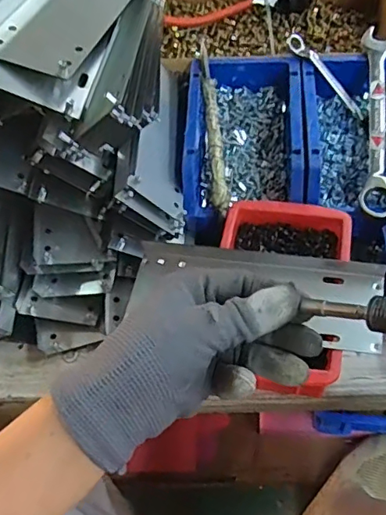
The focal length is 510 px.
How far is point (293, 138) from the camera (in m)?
0.436
